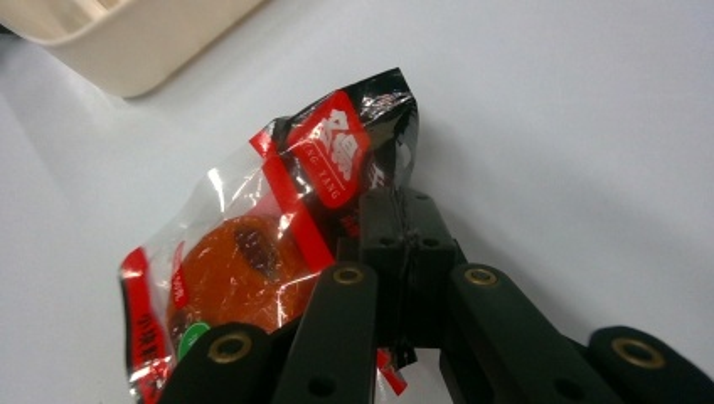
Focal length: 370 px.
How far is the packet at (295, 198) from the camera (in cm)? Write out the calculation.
Actual span ~ 14.8 cm
Endpoints: (127, 374), (406, 84)
Span in the image = sqrt((406 - 127)**2 + (374 - 84)**2) = 402 px
Depth = focal length * actual span / span in the image = 370 * 14.8 / 402 = 13.6 cm
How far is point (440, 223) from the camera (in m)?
0.09
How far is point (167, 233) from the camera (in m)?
0.16
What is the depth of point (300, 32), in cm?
21.3
